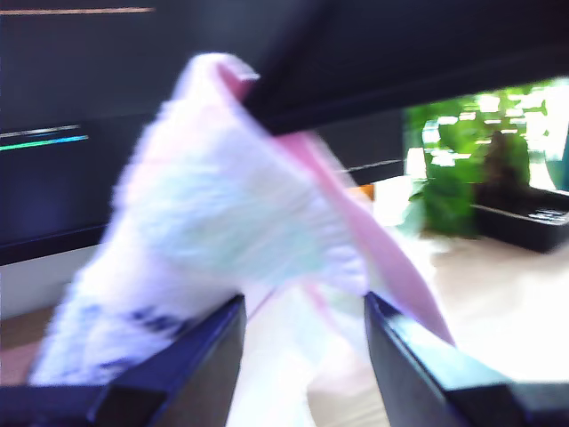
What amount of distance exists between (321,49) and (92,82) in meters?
0.289

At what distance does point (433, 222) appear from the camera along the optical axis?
0.569 metres

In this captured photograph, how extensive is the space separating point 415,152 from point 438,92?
1.621 ft

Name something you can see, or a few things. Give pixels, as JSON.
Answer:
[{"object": "blurred towel", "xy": [223, 231]}]

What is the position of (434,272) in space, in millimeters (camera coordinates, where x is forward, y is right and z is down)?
(483, 172, 65)

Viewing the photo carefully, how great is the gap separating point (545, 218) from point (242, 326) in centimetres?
50.8

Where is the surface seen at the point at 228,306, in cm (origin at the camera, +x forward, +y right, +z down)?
(11.9, -1.9, 2.6)

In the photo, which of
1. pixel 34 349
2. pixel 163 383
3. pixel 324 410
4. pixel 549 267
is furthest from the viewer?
pixel 549 267

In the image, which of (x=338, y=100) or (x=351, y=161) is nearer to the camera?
(x=338, y=100)

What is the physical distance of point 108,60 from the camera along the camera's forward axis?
12.71 inches

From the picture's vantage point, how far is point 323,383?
13.00 inches

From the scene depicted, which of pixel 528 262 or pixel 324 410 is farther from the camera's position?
pixel 528 262

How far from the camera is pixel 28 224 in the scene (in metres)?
0.325

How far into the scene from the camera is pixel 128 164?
1.138 ft

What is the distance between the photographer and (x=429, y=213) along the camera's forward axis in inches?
22.18

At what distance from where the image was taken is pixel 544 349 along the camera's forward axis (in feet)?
1.141

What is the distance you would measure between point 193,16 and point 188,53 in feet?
0.103

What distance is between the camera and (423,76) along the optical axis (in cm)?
8.0
